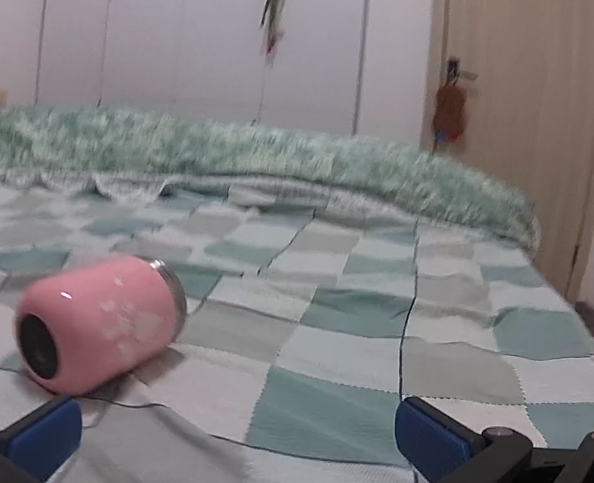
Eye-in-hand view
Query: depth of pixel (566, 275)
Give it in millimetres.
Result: Approx. 2150mm.
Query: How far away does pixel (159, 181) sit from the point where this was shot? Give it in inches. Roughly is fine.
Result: Approx. 40in.
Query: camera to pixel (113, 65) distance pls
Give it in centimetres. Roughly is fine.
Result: Approx. 228cm.
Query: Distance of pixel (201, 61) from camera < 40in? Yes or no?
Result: No.
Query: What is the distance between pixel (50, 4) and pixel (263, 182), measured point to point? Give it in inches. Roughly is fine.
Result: Approx. 86in.
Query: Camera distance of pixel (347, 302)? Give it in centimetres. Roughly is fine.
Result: Approx. 51cm.
